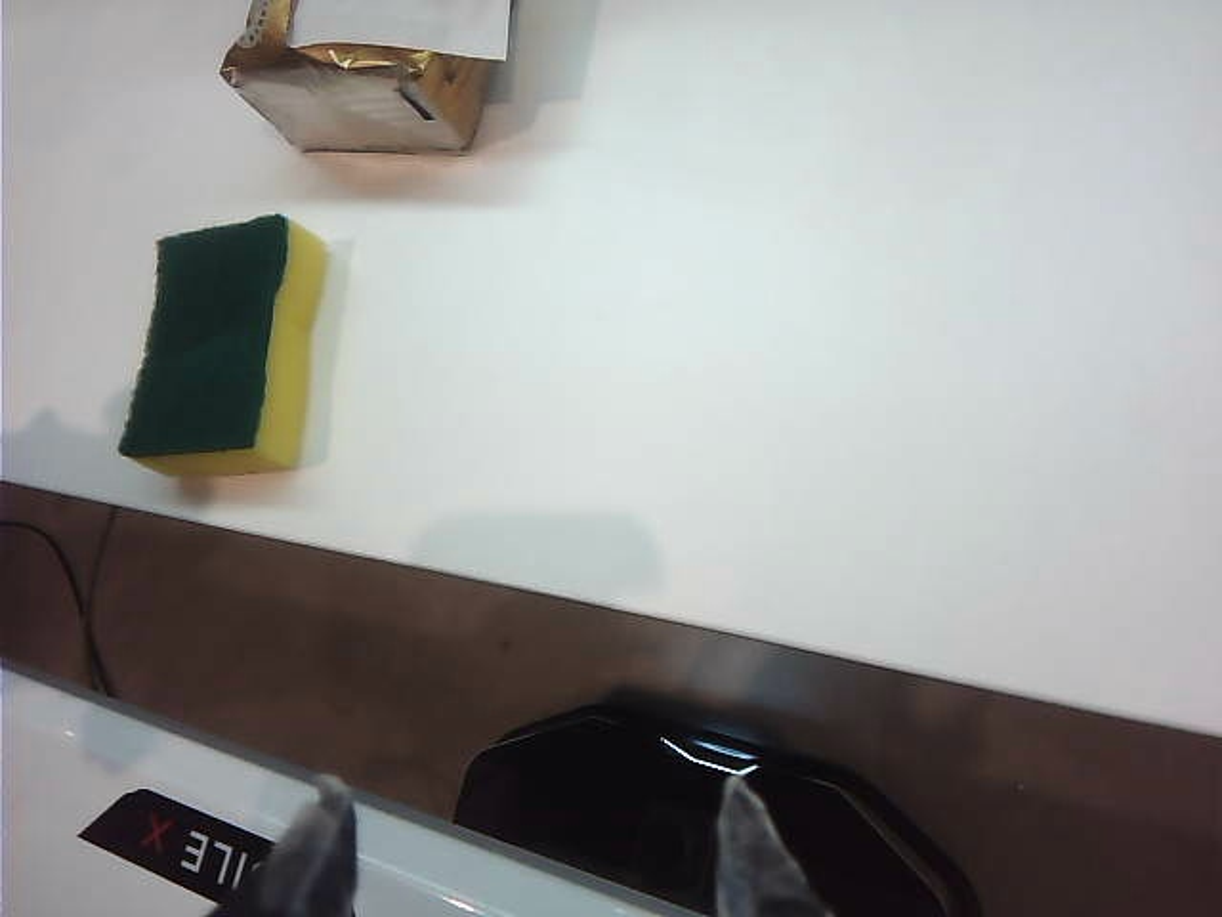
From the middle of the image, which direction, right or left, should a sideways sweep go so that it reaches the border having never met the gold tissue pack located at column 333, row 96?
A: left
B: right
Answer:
B
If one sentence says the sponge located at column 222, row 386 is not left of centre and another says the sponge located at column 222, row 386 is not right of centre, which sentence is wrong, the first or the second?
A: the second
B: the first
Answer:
B
